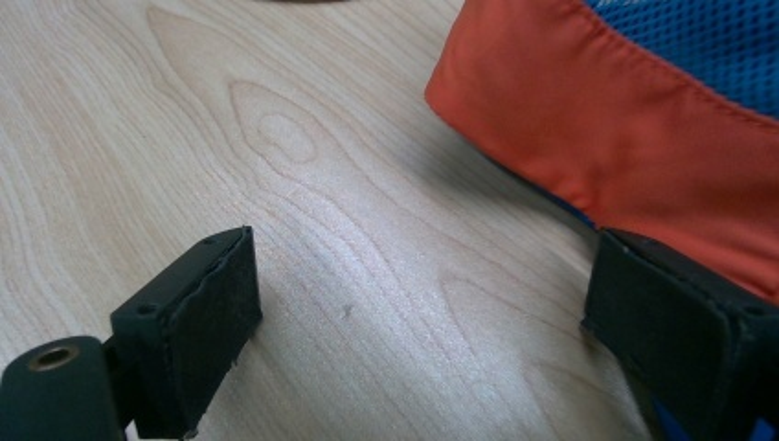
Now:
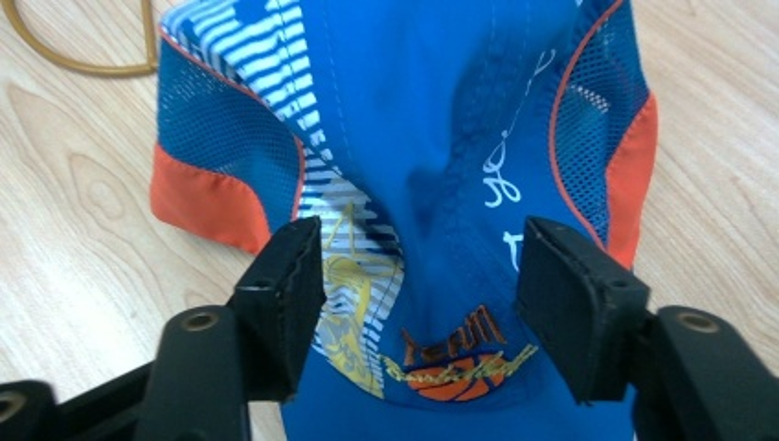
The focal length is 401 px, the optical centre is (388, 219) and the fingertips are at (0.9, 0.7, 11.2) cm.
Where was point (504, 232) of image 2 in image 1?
out of view
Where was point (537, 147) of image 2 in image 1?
out of view
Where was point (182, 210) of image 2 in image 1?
[500, 96]
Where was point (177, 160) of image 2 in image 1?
out of view
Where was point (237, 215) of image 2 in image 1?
[580, 122]
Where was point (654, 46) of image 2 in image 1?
out of view
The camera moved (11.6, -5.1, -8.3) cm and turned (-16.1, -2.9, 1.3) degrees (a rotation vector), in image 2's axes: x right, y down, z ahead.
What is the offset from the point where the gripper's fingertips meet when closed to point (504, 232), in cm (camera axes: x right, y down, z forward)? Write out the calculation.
In image 1: out of view, so can't triangulate
Depth ≈ 12.3 cm
Right of the camera = (x - centre x) * depth / focal length = (504 - 388) * 12.3 / 401 = 3.6 cm
Down from the camera = (y - centre y) * depth / focal length = (232 - 219) * 12.3 / 401 = 0.4 cm
Offset = (right, down, depth) - fingertips = (3.6, 0.4, 12.3) - (0.9, 0.7, 11.2) = (2.7, -0.3, 1.1) cm
Between the fingers? maybe
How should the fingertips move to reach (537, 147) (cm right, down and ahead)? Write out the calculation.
In image 1: out of view, so can't triangulate
Depth ≈ 12.9 cm
Right of the camera = (x - centre x) * depth / focal length = (537 - 388) * 12.9 / 401 = 4.8 cm
Down from the camera = (y - centre y) * depth / focal length = (147 - 219) * 12.9 / 401 = -2.3 cm
Offset = (right, down, depth) - fingertips = (4.8, -2.3, 12.9) - (0.9, 0.7, 11.2) = (3.9, -3.0, 1.7) cm
Between the fingers? no
